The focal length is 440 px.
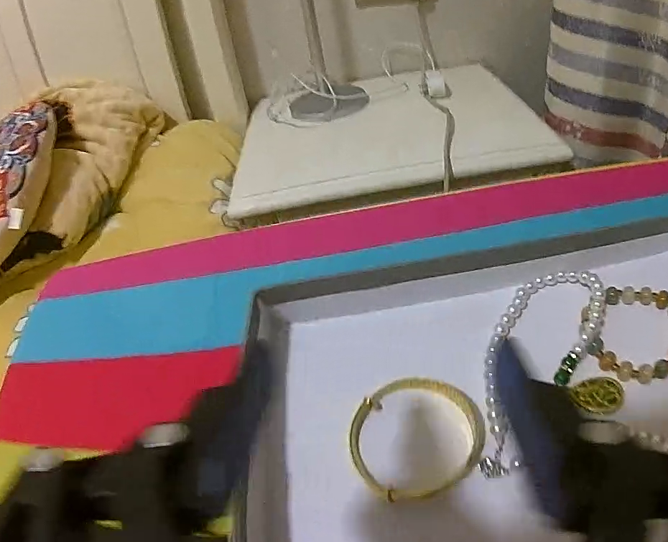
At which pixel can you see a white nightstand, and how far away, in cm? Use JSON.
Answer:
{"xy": [386, 146], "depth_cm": 66.2}

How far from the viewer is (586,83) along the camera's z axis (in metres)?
0.58

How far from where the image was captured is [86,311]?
0.975ft

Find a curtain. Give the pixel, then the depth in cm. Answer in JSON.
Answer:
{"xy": [638, 53], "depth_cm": 51.3}

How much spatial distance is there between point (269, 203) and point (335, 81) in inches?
16.67

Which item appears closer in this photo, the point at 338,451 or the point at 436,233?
the point at 338,451

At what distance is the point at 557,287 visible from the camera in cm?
23.2

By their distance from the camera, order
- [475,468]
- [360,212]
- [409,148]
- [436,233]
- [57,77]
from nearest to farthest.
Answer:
[475,468] < [436,233] < [360,212] < [409,148] < [57,77]

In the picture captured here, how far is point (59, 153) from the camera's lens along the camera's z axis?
2.168 feet

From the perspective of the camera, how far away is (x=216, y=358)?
0.25 metres

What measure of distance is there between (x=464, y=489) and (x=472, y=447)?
0.066ft

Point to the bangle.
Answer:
[419,438]

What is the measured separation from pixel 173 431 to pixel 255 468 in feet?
0.36

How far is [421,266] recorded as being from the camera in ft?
0.76

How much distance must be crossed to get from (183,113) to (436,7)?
1.907ft

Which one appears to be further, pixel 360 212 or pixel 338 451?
pixel 360 212

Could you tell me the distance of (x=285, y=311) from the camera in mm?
247

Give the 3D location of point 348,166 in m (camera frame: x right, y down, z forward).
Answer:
(0.019, -0.154, 0.642)

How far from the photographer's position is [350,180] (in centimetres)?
61.5

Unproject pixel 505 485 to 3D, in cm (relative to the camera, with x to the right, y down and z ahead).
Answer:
(7.1, 9.4, 16.5)

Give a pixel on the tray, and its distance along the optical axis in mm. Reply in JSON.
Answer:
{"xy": [458, 261], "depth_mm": 231}
